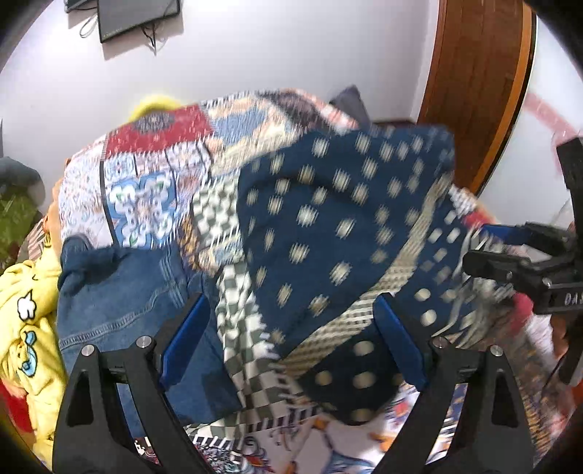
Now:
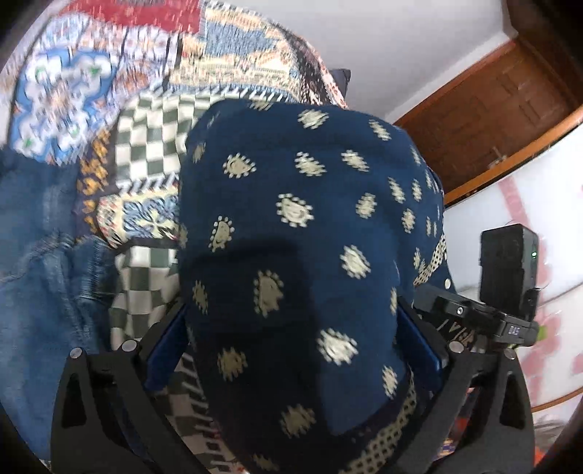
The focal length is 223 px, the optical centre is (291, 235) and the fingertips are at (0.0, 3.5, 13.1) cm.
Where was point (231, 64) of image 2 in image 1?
[245, 144]
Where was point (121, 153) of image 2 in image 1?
[201, 226]
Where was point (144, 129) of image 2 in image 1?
[209, 208]
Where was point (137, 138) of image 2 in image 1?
[207, 214]
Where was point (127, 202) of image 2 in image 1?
[215, 249]
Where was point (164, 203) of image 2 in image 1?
[237, 242]
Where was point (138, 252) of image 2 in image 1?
[227, 271]
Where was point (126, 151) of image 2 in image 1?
[204, 223]
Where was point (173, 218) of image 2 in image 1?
[242, 249]
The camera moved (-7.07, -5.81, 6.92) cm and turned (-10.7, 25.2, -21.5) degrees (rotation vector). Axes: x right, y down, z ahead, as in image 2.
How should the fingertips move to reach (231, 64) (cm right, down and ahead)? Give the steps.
Same point in image 1: (245, 144)
Lens distortion: too large to triangulate
Depth ≈ 19.7 cm
Right of the camera ≈ -7.0 cm
Down from the camera ≈ -20.0 cm
From the fingertips = (right, down, depth) - fingertips = (-7.0, -20.0, 19.7) - (0.0, 3.5, 13.1) = (-7.0, -23.5, 6.6) cm
Would the fingertips close on that exact spot? no
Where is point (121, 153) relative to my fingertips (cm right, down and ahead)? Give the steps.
Same point in image 1: (201, 226)
Lens distortion: too large to triangulate
Depth ≈ 12.6 cm
Right of the camera ≈ -13.1 cm
Down from the camera ≈ -6.3 cm
From the fingertips = (right, down, depth) - fingertips = (-13.1, -6.3, 12.6) - (0.0, 3.5, 13.1) = (-13.1, -9.8, -0.5) cm
Would the fingertips close on that exact spot? no
